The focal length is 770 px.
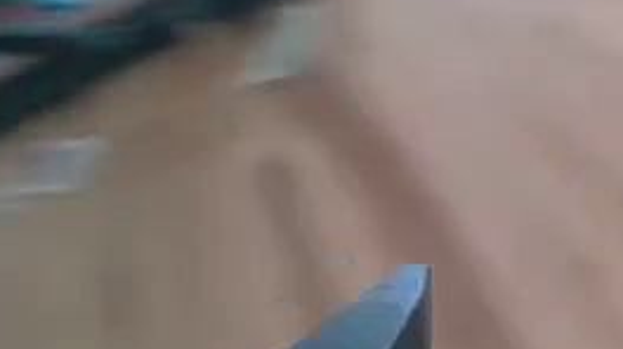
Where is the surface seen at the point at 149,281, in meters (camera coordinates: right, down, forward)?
(-0.088, 0.061, 0.467)

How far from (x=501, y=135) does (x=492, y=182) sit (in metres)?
0.035

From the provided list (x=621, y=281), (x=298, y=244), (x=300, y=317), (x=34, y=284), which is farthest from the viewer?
(x=34, y=284)

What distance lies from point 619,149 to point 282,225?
19.2 centimetres

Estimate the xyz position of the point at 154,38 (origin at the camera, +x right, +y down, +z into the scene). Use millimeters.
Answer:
(-125, -114, 682)

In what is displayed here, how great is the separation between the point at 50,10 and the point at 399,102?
0.406m

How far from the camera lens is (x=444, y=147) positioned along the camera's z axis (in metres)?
0.426

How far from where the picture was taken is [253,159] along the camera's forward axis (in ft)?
1.656

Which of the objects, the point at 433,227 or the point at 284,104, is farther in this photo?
the point at 284,104

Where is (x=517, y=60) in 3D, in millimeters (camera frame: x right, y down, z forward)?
(124, -69, 447)

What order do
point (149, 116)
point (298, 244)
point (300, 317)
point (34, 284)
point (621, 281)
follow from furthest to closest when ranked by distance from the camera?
point (149, 116)
point (34, 284)
point (298, 244)
point (300, 317)
point (621, 281)

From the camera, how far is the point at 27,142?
26.16 inches

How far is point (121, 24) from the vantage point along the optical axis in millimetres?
695

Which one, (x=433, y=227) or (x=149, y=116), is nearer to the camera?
(x=433, y=227)

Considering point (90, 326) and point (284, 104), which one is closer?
point (90, 326)

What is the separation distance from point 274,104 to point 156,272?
0.453ft

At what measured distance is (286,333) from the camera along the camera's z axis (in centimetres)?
38.7

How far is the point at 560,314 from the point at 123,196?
0.324 m

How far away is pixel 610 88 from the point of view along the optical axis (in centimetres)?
39.3

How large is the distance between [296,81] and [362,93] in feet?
0.214

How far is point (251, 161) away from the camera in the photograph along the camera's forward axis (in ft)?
1.650

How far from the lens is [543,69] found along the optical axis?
430 mm

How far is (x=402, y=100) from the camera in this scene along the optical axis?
0.475 m
